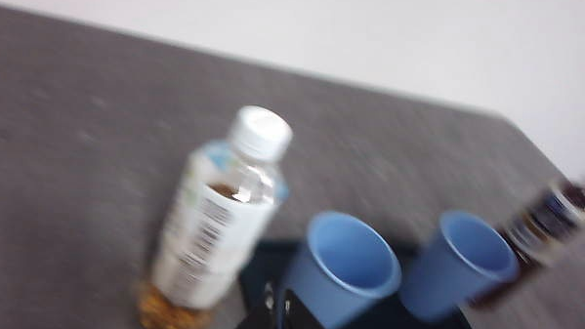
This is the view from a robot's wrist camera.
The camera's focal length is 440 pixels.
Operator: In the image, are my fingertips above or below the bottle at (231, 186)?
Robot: below
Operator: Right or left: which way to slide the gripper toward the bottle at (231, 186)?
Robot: left
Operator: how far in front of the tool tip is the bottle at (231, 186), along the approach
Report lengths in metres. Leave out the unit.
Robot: 0.145
